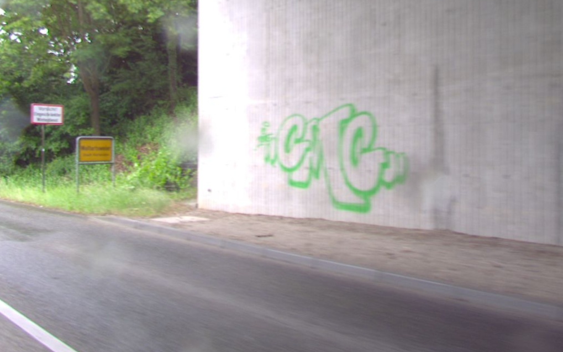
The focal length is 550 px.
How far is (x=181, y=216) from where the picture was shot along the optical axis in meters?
12.2

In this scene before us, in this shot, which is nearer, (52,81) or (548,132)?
(548,132)

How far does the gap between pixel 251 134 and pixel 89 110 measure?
13.8 metres

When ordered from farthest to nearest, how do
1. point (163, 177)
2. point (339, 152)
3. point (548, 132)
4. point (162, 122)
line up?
1. point (162, 122)
2. point (163, 177)
3. point (339, 152)
4. point (548, 132)

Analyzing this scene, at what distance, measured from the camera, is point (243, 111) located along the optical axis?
39.0 feet

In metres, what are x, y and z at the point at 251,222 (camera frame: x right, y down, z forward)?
(-0.53, 0.84, 10.30)

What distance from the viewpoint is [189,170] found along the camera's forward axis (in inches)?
663

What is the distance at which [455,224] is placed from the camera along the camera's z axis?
8.05m

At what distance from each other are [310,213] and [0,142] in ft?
60.5

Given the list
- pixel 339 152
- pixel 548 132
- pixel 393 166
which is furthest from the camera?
pixel 339 152

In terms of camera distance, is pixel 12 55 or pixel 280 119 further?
pixel 12 55

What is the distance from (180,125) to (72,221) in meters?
9.21

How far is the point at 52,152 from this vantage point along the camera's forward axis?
24393 mm

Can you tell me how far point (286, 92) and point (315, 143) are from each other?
1.28 m

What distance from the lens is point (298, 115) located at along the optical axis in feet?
34.8

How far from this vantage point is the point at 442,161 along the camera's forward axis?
26.8 feet

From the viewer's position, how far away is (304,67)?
10.4 meters

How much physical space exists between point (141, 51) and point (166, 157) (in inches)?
542

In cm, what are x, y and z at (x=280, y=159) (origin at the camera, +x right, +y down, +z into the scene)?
(1, -32, 1102)

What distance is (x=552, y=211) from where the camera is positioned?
22.8ft

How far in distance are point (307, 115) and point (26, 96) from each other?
18541 millimetres

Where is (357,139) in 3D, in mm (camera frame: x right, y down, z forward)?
(1324, -617, 9484)
